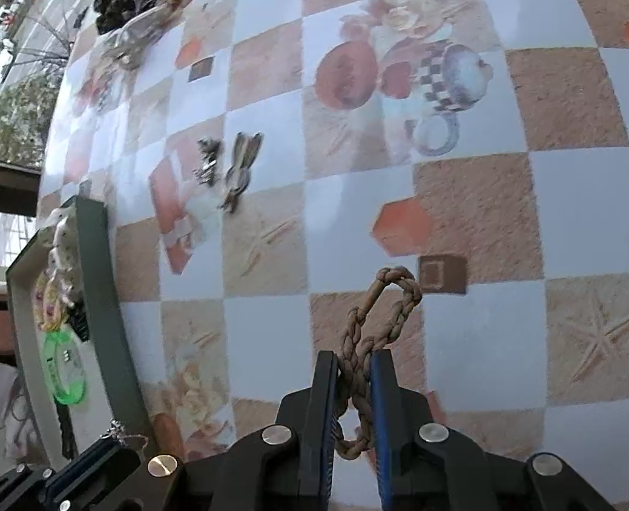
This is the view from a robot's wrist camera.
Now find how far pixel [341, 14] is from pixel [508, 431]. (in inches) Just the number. 11.1
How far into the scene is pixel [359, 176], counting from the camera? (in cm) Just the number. 20.6
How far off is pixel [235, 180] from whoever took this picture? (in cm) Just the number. 24.5
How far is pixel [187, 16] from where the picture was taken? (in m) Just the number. 0.298
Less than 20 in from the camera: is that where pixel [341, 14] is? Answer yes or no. Yes
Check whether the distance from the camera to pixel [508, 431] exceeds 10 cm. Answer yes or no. Yes
